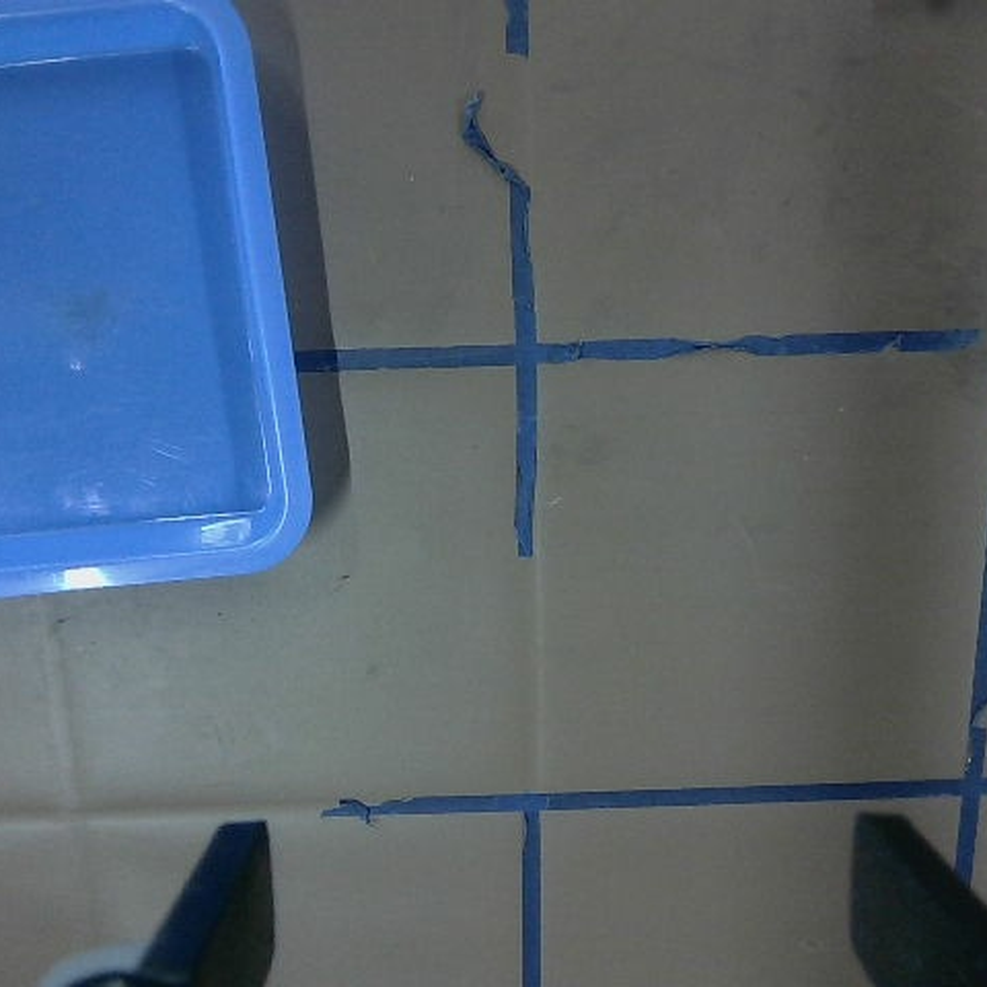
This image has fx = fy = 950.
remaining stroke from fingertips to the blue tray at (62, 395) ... 31.2 cm
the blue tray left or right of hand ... Left
